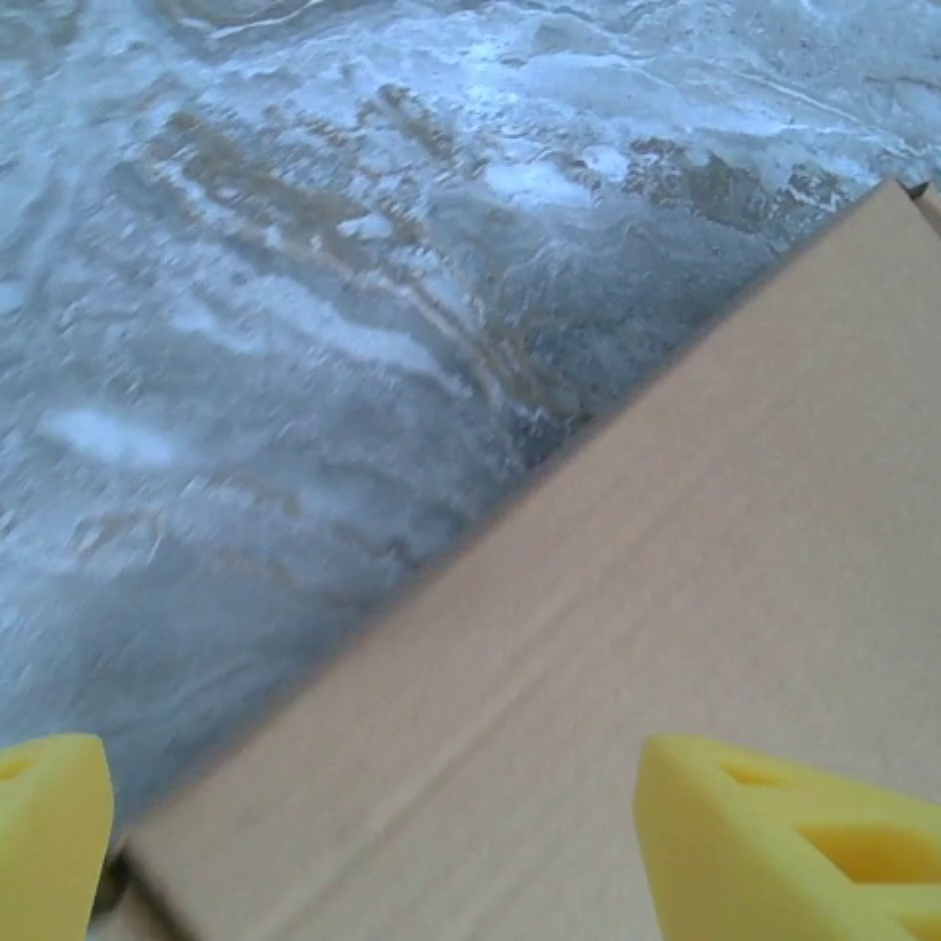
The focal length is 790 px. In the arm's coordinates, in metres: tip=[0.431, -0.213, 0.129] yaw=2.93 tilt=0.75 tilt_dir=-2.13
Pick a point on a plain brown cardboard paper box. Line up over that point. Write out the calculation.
Plain brown cardboard paper box: pixel (755, 566)
Where the gripper would land: (285, 747)
Offset right in the picture ≈ 0.109 m
Offset up in the picture ≈ 0.037 m
Picture right, in the arm's axes = (cos(yaw), sin(yaw)) = (cos(2.93), sin(2.93)) = (-0.978, 0.210)
Picture up, in the arm's axes = (-sin(yaw), cos(yaw)) = (-0.210, -0.978)
Move = offset right × picture right + offset up × picture up = 0.109 × (-0.978, 0.210) + 0.037 × (-0.210, -0.978) = (-0.114, -0.013) m
New position = tip + move = (0.431, -0.213) + (-0.114, -0.013) = (0.317, -0.226) m
Length of the move = √((-0.114)² + (-0.013)²) = 0.115 m
Already lined up (within 0.02 m)? 0.115 ≥ 0.02, so no
